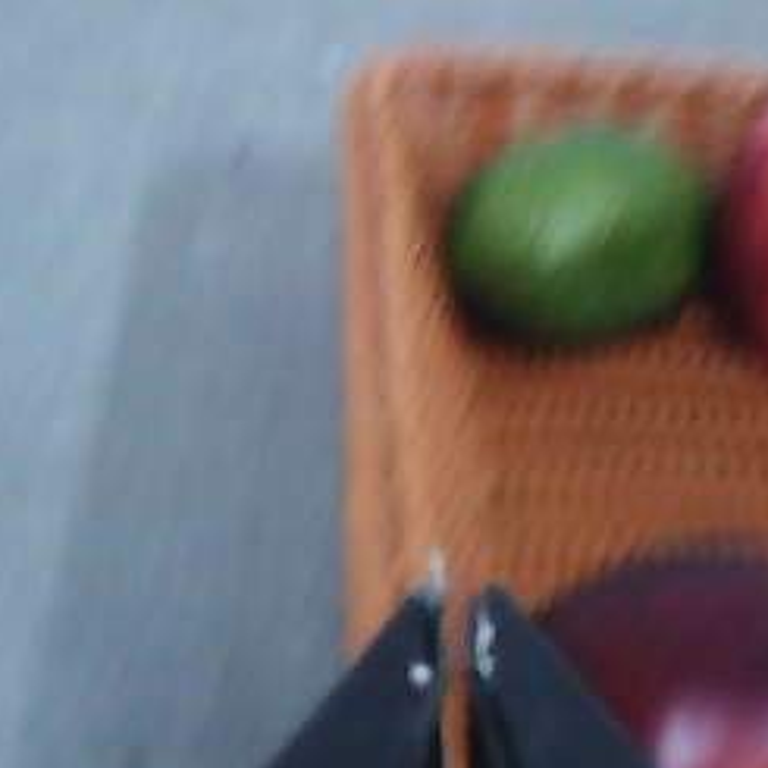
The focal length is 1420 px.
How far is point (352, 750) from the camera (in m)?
0.10
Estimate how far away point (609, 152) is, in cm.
36.6
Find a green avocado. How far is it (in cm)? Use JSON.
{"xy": [578, 233], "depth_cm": 35.2}
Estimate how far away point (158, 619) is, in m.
0.30
